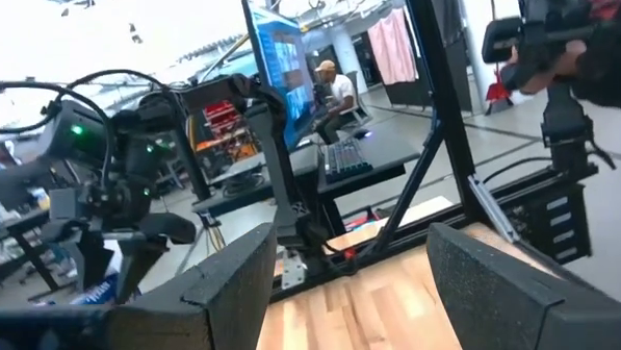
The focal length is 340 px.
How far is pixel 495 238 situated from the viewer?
2.073ft

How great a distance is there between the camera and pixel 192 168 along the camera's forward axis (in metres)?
1.190

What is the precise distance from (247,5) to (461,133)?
0.602 m

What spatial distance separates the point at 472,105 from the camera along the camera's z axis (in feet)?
14.557

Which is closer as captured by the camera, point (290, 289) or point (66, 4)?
point (290, 289)

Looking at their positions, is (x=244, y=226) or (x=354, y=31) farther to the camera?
(x=354, y=31)

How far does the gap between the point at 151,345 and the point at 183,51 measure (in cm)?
504.2

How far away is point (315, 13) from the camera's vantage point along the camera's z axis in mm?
4848

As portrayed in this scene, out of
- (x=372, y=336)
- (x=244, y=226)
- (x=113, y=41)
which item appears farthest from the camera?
(x=113, y=41)

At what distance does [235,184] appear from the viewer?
1.161 meters

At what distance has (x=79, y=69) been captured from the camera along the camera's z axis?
162.51 inches

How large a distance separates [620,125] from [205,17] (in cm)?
464.3

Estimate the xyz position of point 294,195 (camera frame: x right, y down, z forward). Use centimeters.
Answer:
(-3.1, 4.2, 69.5)

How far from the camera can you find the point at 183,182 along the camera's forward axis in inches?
244.14

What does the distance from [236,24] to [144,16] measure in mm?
1124

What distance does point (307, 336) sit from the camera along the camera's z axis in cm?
58.3

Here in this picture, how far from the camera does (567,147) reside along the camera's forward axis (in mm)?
693

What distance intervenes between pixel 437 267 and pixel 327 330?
539 millimetres

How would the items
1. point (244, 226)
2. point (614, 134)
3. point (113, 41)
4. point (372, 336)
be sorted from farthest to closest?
point (113, 41), point (244, 226), point (614, 134), point (372, 336)

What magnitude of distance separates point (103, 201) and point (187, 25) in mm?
4693

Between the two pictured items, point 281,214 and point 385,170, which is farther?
point 385,170

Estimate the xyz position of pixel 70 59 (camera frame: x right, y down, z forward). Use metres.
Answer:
(-2.846, -1.362, 4.069)

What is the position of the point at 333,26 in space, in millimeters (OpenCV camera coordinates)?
(341, -2180, 4955)
